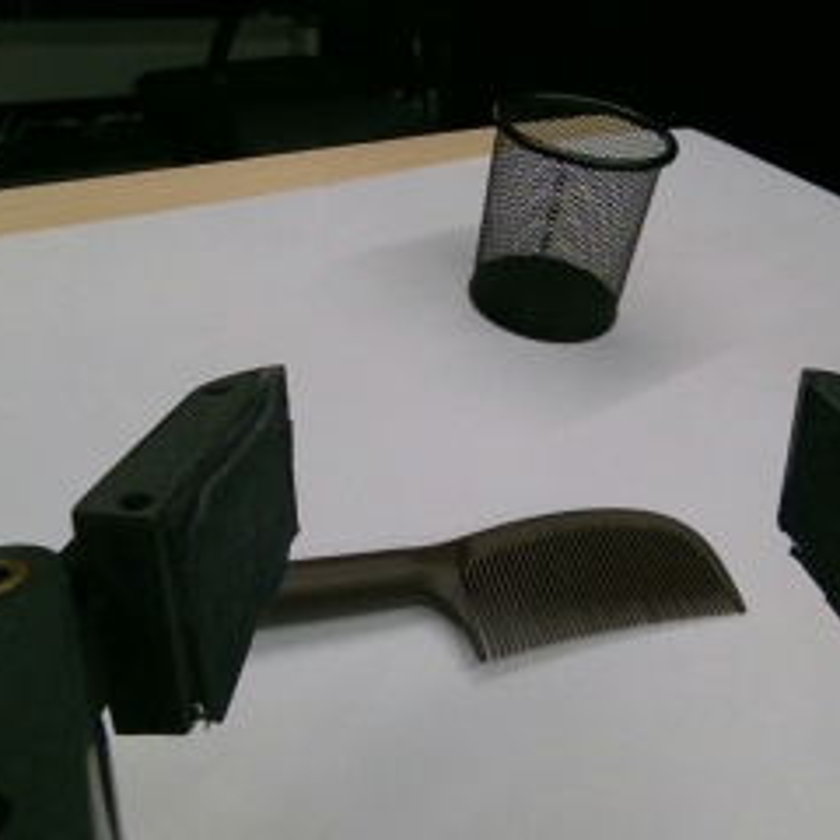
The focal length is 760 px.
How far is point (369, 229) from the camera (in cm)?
45.9
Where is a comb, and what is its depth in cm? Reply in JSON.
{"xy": [551, 579], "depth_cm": 26.6}
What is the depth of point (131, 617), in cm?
7.2
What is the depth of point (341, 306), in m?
0.390
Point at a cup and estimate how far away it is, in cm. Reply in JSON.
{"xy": [558, 253], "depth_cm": 36.4}
